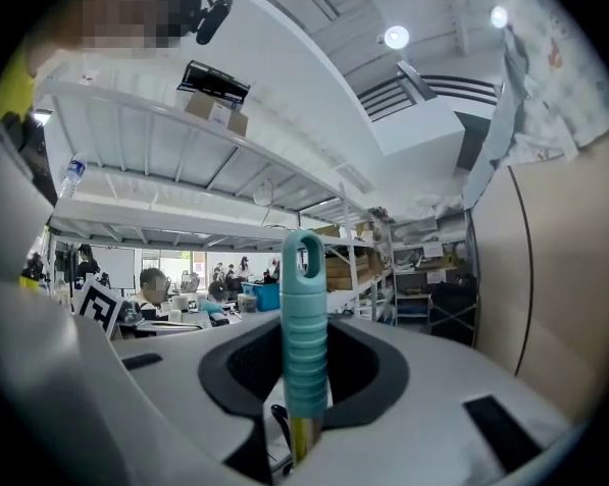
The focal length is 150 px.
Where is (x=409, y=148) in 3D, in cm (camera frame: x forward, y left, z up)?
(144.5, -127.3, 113.7)

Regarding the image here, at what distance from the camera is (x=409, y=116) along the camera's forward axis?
1371mm

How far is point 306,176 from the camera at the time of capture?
92.8 cm

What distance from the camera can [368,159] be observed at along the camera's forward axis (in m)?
1.767

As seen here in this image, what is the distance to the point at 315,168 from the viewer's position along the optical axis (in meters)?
2.458

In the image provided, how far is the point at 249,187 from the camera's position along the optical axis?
1.053m

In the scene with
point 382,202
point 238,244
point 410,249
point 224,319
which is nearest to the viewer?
point 224,319

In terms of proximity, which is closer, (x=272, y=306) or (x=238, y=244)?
(x=272, y=306)

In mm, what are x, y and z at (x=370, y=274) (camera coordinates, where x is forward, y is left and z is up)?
(1678, -764, -371)

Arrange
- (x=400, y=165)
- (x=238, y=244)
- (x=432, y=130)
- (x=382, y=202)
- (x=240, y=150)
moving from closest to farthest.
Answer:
(x=240, y=150), (x=238, y=244), (x=432, y=130), (x=400, y=165), (x=382, y=202)

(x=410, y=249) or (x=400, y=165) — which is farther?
(x=410, y=249)

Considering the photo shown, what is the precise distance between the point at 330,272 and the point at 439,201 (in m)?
2.033

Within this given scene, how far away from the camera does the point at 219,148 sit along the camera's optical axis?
0.626 meters

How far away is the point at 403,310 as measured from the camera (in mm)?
2291

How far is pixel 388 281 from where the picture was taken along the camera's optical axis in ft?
8.210

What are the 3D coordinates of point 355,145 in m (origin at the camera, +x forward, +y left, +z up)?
(1.533, -0.591, 1.131)

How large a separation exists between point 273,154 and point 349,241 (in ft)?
2.869

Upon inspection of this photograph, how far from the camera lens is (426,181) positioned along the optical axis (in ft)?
7.323

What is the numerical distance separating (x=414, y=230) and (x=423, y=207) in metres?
0.447

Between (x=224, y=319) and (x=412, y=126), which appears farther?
(x=412, y=126)

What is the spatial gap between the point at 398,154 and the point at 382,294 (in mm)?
1941

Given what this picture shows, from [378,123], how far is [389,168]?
0.655 meters

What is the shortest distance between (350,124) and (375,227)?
4.645ft
